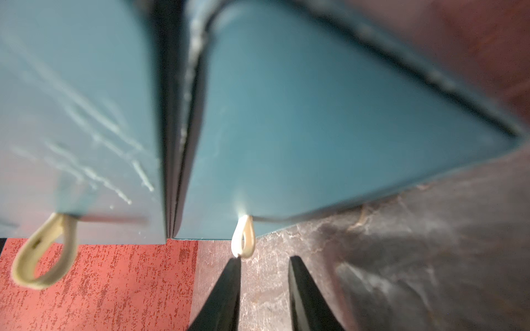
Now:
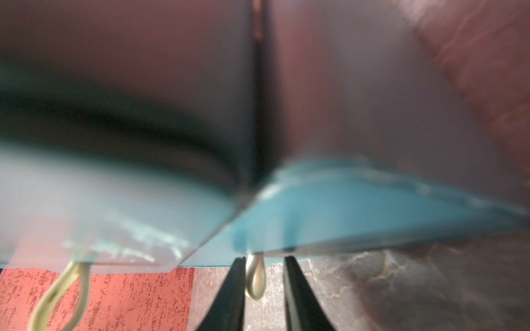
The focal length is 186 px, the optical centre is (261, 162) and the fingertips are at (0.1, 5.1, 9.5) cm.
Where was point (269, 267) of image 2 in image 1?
[262, 237]
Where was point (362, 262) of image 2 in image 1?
[342, 214]
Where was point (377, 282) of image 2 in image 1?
[355, 229]
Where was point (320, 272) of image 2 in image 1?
[306, 231]
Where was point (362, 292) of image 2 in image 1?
[342, 241]
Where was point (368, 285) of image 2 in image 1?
[347, 234]
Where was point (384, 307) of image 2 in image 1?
[360, 251]
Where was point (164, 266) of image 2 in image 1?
[151, 224]
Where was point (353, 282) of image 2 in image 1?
[334, 234]
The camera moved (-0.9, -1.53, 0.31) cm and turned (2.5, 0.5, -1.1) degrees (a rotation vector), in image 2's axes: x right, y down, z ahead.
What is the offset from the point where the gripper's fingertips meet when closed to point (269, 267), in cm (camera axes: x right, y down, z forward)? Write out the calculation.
Match in image 1: (262, 237)
Lens distortion: small
With the camera's turn undone = (262, 237) rotated by (-2.5, -0.5, 1.1) degrees = (259, 247)
Parallax in y = 247 - 267 = -20 px
Pixels from centre = 247 - 162 = 85 px
Depth = (focal length * move down - pixels from centre * move ahead) / parallax = (186 * (-1.53) - 85 * 0.31) / (-20) = (-284.58 - 26.35) / (-20) = -310.93 / (-20) = 15.5 cm
Right of the camera ≈ 0.6 cm
Down from the camera ≈ 8.1 cm
Offset = (right, down, depth) - fingertips = (0.6, 8.1, 15.5) - (0.1, 5.1, 9.5) = (0.5, 3.0, 6.0) cm
Would the fingertips close on that exact spot? no
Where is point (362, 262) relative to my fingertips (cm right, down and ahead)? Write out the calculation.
Match in image 1: (342, 214)
Lens distortion: small, but non-square pixels can throw off triangulation
Depth by eye ≈ 8.8 cm
Right of the camera ≈ 4.8 cm
Down from the camera ≈ 4.4 cm
Offset = (right, down, depth) - fingertips = (4.8, 4.4, 8.8) - (0.1, 5.1, 9.5) = (4.7, -0.7, -0.7) cm
Would the fingertips close on that exact spot? maybe
